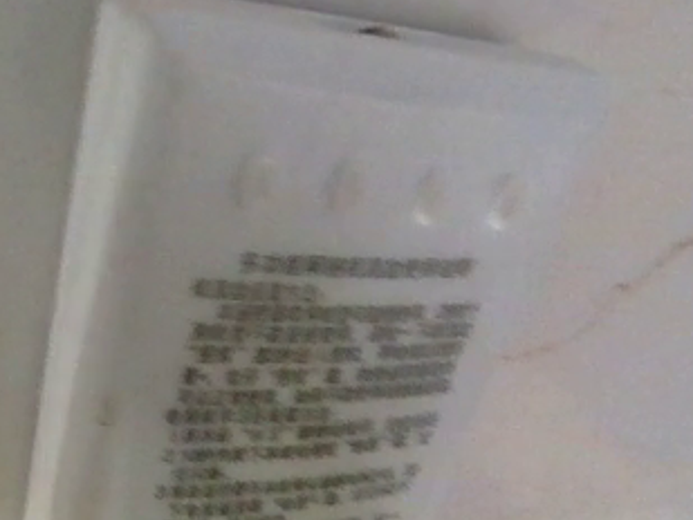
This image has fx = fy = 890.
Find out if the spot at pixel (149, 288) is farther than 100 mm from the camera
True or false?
False

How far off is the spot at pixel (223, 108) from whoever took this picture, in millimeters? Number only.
71

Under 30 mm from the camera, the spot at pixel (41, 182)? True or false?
False

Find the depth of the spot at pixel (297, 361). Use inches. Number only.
3.3

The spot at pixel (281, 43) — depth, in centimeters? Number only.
7.2

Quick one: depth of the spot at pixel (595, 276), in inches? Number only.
5.0

